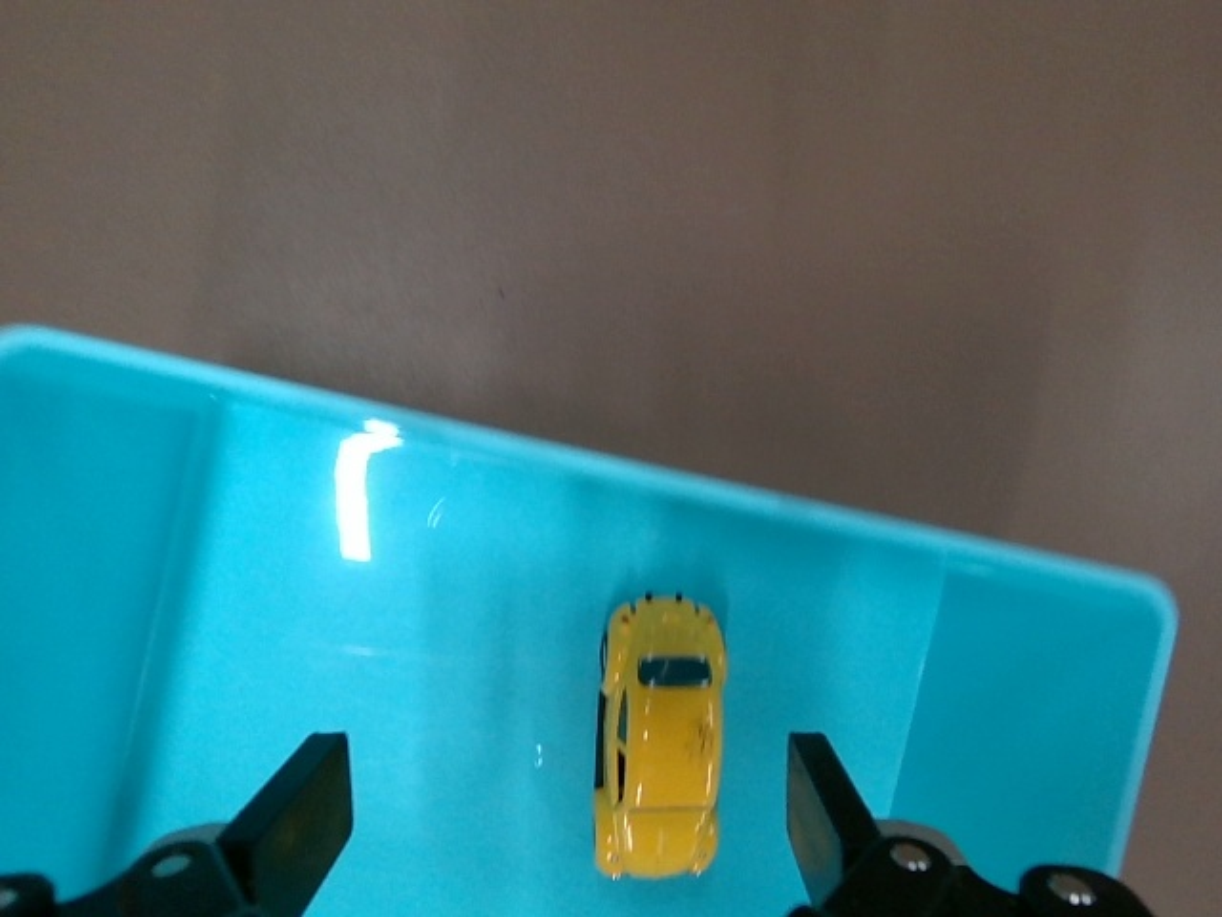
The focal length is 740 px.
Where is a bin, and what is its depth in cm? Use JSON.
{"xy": [289, 575], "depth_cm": 26.3}
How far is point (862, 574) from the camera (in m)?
0.29
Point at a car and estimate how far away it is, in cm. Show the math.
Location: (663, 767)
Opposite edges: (652, 878), (667, 597)
Size in the image = sqrt((667 - 652)^2 + (878 - 597)^2) = 281 px
Actual size: about 9.3 cm
Distance from the camera = focal length * actual size / size in the image = 740 * 9.3 / 281 = 24.5 cm
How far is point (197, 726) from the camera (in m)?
0.26
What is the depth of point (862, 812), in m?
0.12
